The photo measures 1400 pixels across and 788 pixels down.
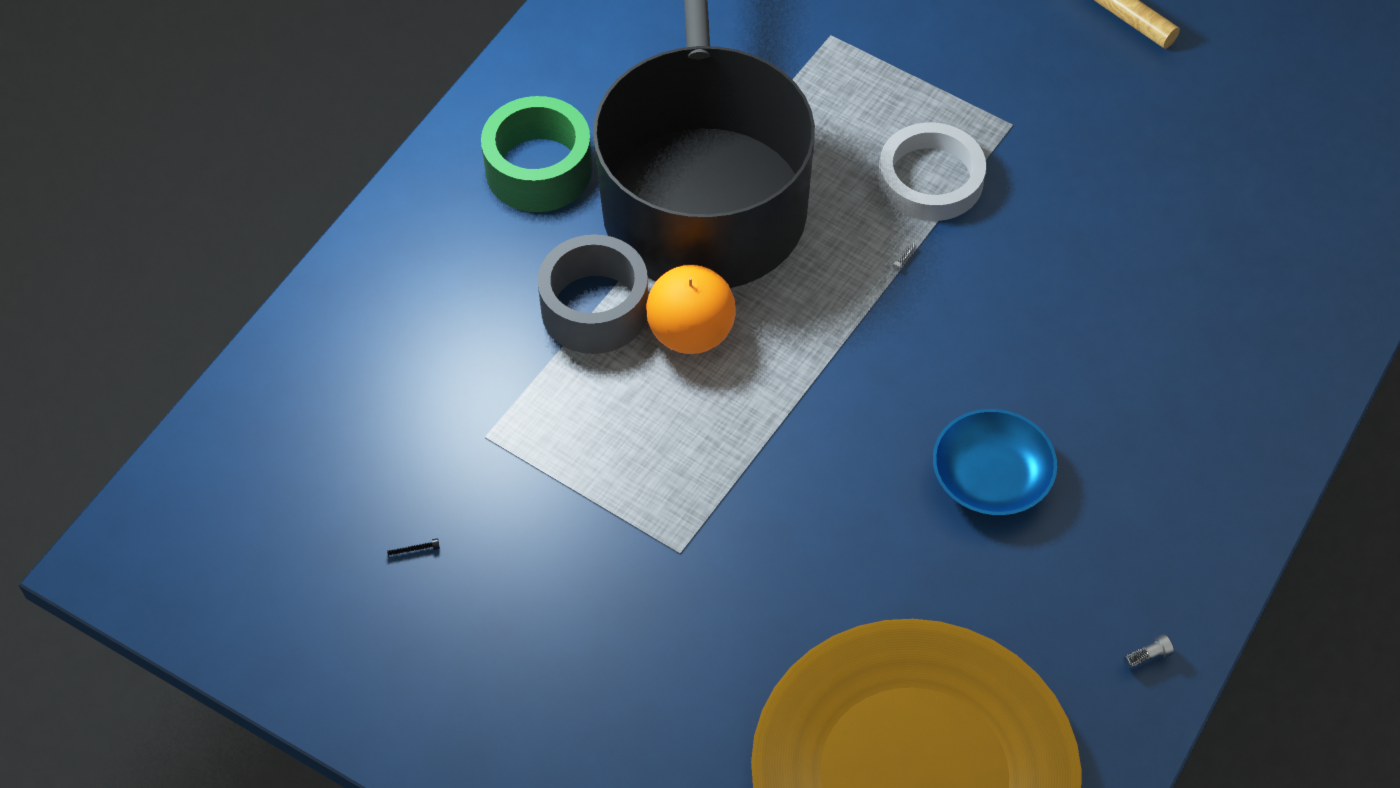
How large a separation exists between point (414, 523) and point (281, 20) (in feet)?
4.425

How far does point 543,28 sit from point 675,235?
363 millimetres

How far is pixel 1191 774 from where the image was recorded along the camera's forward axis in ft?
7.801

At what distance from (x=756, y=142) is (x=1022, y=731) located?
650 mm

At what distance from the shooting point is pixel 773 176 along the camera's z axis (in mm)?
2053

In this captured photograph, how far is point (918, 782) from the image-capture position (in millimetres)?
1718

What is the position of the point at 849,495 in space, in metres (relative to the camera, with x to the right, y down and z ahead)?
(0.130, 0.088, 1.867)

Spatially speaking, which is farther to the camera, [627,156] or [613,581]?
[627,156]

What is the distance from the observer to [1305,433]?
6.227ft

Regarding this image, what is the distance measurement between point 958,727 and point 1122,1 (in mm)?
803

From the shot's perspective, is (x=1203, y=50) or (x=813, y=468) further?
(x=1203, y=50)

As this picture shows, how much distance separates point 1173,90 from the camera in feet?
6.938

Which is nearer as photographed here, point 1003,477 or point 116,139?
point 1003,477

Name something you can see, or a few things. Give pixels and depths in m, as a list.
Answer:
- pot [705, 158]: 2.065 m
- bolt [415, 547]: 1.834 m

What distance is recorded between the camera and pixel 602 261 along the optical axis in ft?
6.482

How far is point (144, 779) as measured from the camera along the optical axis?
2.383 m

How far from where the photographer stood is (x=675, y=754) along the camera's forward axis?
173.7 centimetres

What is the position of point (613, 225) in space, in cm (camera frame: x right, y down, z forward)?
(-7.9, -15.5, 197.8)
